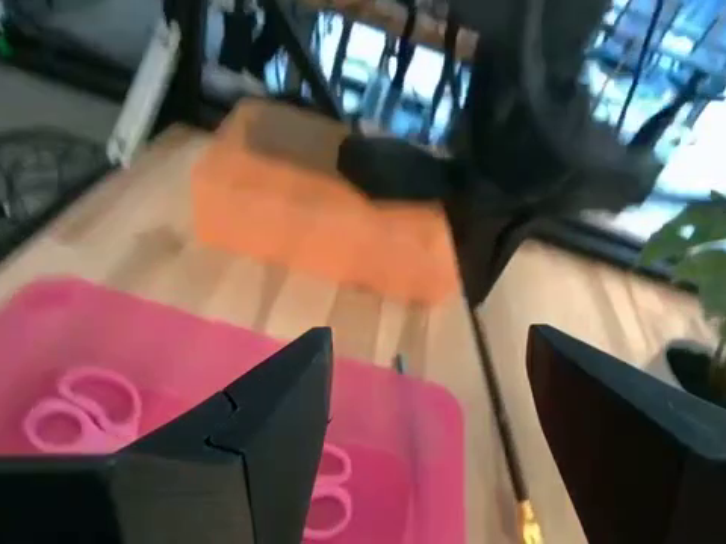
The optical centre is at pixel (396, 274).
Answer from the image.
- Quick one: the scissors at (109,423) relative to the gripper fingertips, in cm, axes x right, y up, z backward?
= [-17.4, -7.2, -17.4]
